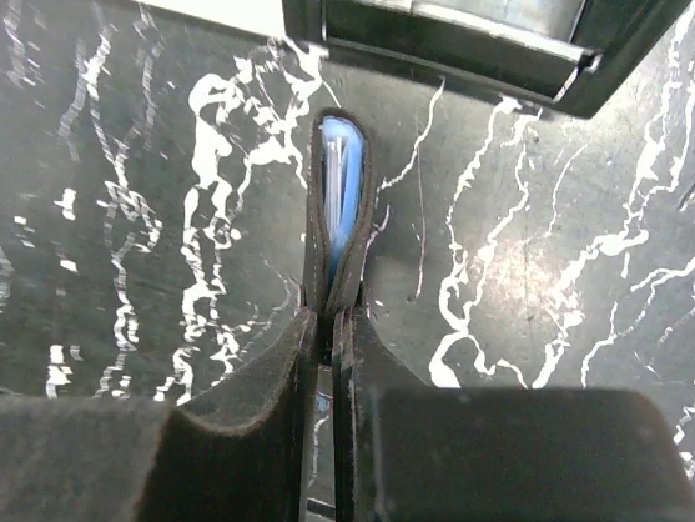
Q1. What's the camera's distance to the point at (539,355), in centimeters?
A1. About 24.2 centimeters

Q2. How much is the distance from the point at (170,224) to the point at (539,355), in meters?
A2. About 0.197 meters

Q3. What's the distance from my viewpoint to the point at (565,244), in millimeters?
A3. About 224 millimeters

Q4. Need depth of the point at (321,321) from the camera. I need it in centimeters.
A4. About 13.8 centimeters

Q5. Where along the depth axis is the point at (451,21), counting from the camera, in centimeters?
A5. About 16.5 centimeters

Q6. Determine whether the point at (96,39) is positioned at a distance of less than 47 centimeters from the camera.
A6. Yes

